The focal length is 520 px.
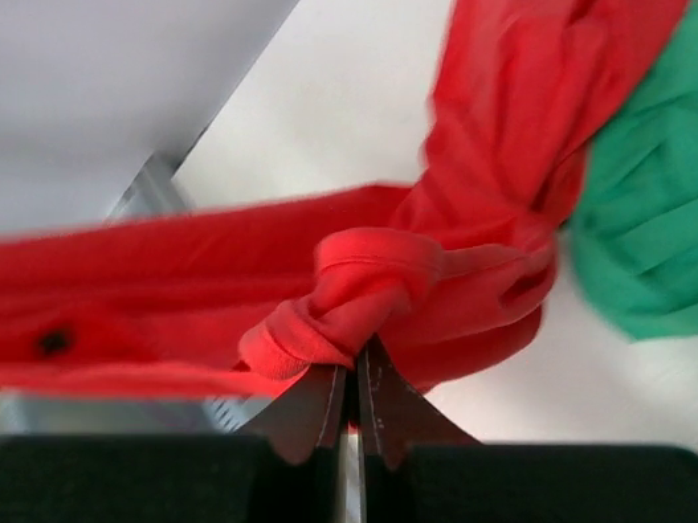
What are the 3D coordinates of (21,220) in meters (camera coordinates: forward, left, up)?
(0.729, 0.458, 0.057)

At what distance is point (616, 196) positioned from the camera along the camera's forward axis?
1.248 ft

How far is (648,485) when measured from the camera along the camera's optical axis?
3.2cm

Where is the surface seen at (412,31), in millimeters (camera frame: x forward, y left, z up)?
(565, -69, 248)

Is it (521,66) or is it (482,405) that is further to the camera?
(482,405)

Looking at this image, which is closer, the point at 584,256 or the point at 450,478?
the point at 450,478

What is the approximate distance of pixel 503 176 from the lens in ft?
1.308

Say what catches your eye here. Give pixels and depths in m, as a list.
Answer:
- desk (343, 77): 0.606 m

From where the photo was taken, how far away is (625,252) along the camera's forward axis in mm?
370

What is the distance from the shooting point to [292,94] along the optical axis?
0.646 meters

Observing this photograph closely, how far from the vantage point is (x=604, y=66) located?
36.9 centimetres

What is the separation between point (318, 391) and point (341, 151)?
0.505m

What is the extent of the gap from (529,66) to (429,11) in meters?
0.209

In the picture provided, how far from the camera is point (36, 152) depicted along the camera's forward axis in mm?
680

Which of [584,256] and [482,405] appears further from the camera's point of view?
[482,405]

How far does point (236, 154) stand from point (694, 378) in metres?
0.555

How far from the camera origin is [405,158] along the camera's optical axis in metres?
0.532

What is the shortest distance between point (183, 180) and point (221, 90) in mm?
153
